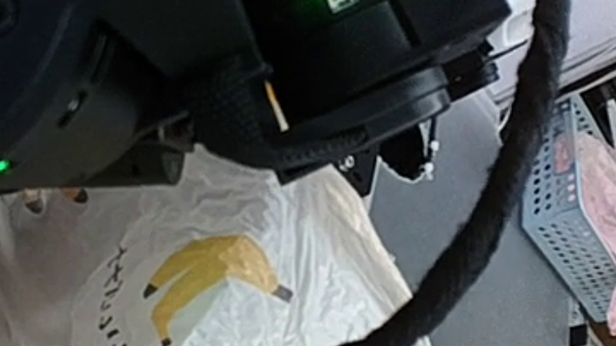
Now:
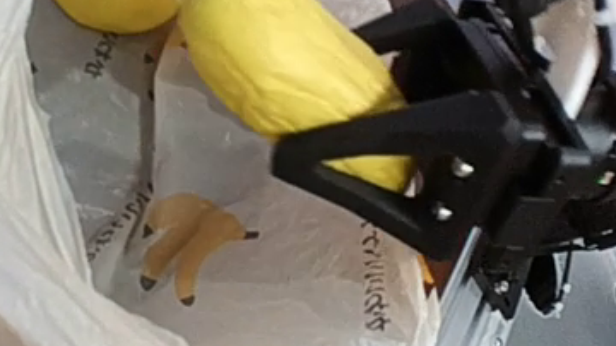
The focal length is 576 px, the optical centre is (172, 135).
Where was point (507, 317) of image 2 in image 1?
[363, 193]
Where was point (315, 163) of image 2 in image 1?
moved
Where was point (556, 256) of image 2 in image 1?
[416, 113]
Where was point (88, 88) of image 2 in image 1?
out of view
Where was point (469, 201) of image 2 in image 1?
moved
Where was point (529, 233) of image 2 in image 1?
moved
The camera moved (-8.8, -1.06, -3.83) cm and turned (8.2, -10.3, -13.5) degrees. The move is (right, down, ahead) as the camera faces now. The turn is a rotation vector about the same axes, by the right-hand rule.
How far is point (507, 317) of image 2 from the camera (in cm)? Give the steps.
Same point in image 1: (363, 193)
Lens distortion: too large to triangulate
Estimated depth: about 41.1 cm
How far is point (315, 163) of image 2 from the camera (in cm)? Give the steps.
Same point in image 1: it moved, so can't triangulate
Estimated depth: about 18.2 cm
